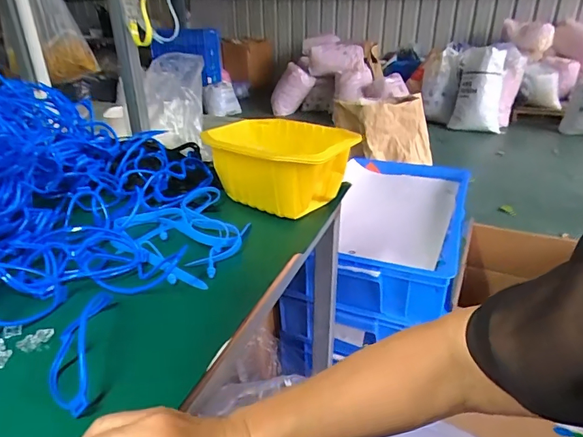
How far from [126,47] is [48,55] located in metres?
0.29

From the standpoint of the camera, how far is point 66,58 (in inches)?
38.47

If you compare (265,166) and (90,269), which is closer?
(90,269)

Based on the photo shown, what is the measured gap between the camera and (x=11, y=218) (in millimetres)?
609

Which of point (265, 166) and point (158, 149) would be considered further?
point (158, 149)

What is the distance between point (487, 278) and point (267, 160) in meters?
1.09

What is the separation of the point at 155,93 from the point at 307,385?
2.566 feet

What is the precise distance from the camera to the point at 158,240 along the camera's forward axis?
0.62m

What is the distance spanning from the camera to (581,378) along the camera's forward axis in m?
0.24

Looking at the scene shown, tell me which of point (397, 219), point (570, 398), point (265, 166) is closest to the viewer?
point (570, 398)

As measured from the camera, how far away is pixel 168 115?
0.92m

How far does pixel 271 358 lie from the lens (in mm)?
1048

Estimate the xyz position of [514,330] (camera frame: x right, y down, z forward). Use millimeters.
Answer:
(147, 74, 281)

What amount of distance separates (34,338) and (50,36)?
0.79m

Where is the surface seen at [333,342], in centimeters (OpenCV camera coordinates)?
(10.4, 30.4, 103.3)

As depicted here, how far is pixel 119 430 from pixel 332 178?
0.47 meters

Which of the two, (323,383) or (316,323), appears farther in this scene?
(316,323)

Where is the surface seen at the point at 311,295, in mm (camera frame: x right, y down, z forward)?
(48, 185, 1010)

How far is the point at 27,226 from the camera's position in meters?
0.61

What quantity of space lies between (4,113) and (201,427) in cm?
62.8

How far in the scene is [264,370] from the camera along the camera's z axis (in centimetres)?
105.1

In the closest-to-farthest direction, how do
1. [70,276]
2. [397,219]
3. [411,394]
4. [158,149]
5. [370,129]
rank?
[411,394]
[70,276]
[158,149]
[397,219]
[370,129]

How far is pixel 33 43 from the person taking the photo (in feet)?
3.10
